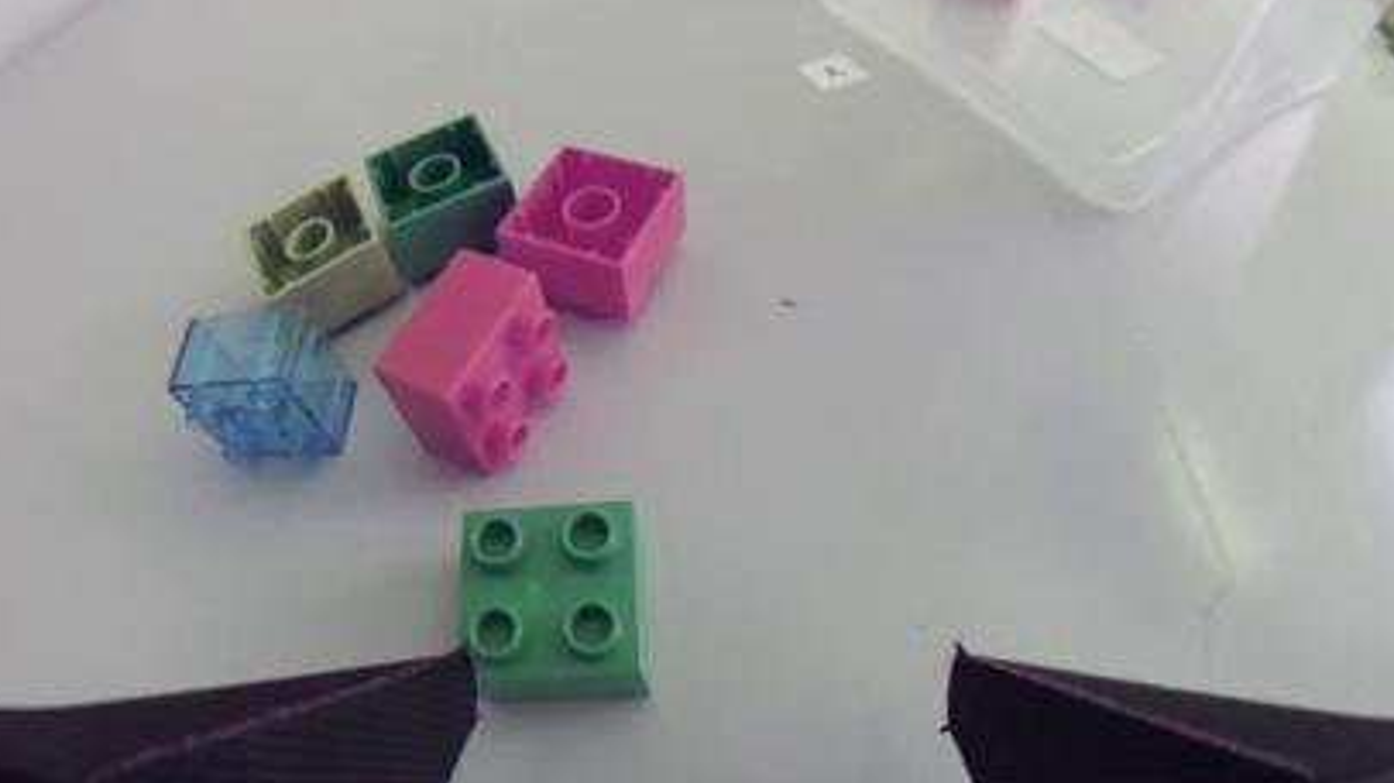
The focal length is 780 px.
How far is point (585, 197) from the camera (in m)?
0.168
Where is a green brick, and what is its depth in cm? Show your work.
Location: (557, 592)
Endpoints: (459, 612), (637, 598)
Size in pixels = √((637 - 459)² + (612 - 598)²) = 179 px
Physical size ≈ 3.1 cm
Depth = focal length × physical size / size in pixels = 780 × 3.1 / 179 = 13.5 cm
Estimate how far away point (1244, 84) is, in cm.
23.4
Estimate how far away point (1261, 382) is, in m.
0.169
